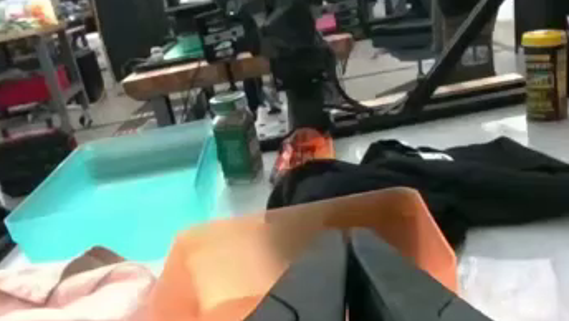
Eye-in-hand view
Prompt: Estimate the depth separation of the point at x=129, y=30 relative to the point at x=288, y=184. Give it in inches.
Response: 138.4

Prompt: The point at x=149, y=38 is how far from the camera (inches)?
Response: 157.3

Prompt: What's the camera's distance to the point at x=303, y=179 (inches)?
Response: 19.1

Prompt: What is the depth value of the point at x=540, y=257 (inches)?
Response: 16.1

Prompt: How far into the scene is the point at x=384, y=172, counting from the camera (inches)?
Response: 19.7

Prompt: dist the point at x=540, y=257 to the point at x=197, y=260 (inches)?
Response: 10.5

Prompt: Let me know whether the point at x=197, y=260 is farther from the camera than 9 in. Return a boolean.
Response: true

